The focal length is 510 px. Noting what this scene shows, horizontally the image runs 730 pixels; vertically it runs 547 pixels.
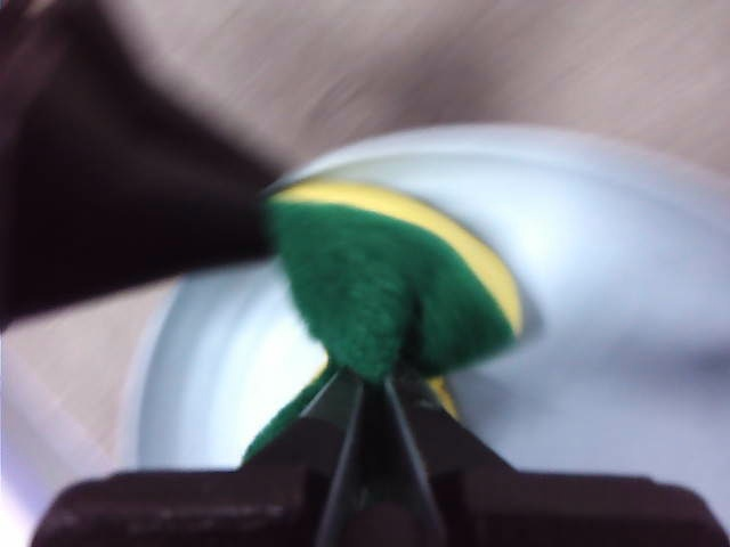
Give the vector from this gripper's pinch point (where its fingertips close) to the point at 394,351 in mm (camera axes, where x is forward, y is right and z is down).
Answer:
(0, 5, -5)

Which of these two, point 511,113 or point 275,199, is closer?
point 275,199

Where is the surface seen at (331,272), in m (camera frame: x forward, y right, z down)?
(0.165, -0.014, 0.000)

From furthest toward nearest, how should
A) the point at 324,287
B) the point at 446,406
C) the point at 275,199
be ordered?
the point at 446,406, the point at 275,199, the point at 324,287

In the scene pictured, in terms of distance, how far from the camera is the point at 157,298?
0.898ft

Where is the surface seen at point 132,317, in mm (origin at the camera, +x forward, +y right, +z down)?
(277, -129, 24)

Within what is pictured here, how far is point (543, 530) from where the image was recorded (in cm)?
5.4

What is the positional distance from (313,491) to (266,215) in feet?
0.417

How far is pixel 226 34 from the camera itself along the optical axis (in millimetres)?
304

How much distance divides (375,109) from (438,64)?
0.039 m

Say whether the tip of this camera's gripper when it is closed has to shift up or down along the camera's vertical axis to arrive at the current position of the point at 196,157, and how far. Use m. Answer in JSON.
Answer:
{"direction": "up", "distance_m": 0.060}

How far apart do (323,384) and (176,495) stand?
73 mm

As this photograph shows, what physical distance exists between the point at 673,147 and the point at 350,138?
0.151m

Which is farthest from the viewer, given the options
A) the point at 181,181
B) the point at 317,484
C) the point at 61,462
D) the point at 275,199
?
the point at 61,462

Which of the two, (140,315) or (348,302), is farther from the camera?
(140,315)

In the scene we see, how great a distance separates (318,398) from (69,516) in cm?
5.8

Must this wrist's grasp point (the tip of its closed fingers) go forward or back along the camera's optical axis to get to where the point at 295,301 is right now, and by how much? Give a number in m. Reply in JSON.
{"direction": "forward", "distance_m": 0.034}

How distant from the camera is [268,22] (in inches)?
11.70

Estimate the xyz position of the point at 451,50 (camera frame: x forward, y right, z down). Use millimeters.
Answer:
(261, 39, -112)

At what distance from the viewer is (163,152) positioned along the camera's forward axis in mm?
139

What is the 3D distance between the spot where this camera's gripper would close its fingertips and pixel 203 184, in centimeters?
7.3

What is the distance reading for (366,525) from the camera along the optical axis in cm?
7.0

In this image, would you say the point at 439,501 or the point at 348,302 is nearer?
the point at 439,501

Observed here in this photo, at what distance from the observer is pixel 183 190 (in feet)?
0.460

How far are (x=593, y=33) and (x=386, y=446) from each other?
237mm

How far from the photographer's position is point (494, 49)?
0.257m

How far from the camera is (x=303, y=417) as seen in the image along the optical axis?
0.097m
